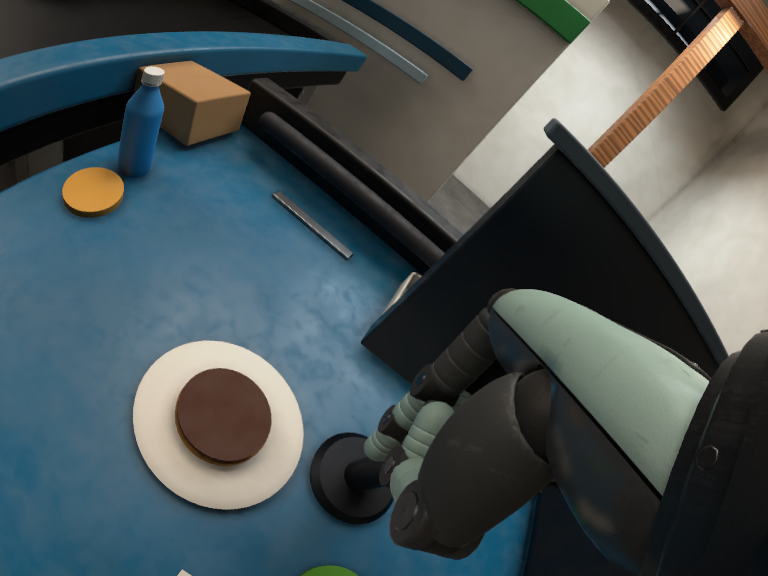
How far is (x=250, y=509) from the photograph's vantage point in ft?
1.088

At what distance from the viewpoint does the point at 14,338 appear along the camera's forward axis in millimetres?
258

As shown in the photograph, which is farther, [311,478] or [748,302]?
[748,302]

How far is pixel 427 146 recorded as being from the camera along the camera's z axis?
67.74 inches

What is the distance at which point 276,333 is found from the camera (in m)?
0.498

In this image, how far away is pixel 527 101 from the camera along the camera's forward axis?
10.777 feet

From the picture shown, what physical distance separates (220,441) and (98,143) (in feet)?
3.813

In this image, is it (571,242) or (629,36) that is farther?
(629,36)

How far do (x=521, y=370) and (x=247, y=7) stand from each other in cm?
205.1

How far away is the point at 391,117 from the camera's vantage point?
1.703 metres

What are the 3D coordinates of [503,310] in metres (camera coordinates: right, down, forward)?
(0.037, 0.007, 0.105)

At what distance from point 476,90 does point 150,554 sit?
6.101 feet

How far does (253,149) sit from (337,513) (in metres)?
0.720

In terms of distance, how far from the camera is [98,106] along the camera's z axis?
533 mm

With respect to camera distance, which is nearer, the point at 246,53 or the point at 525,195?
the point at 525,195

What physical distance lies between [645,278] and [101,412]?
0.496 m

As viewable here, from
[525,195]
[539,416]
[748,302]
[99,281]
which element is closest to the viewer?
[539,416]

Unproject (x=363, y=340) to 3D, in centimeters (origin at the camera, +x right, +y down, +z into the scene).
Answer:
(-1.5, 3.9, 26.3)

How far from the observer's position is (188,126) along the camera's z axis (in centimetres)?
56.3

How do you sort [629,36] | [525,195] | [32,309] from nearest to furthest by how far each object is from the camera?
[525,195] < [32,309] < [629,36]

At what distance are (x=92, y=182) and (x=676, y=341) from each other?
0.721m

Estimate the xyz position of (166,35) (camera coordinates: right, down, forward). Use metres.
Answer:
(-0.527, -0.611, 0.603)

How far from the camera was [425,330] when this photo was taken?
0.236 m
